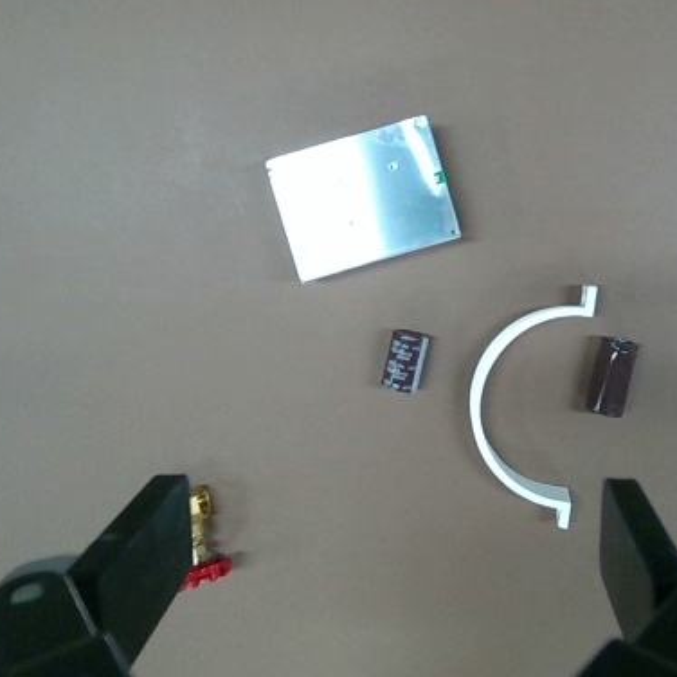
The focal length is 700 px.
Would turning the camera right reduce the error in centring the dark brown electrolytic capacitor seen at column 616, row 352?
yes
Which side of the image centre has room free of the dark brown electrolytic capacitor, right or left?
left
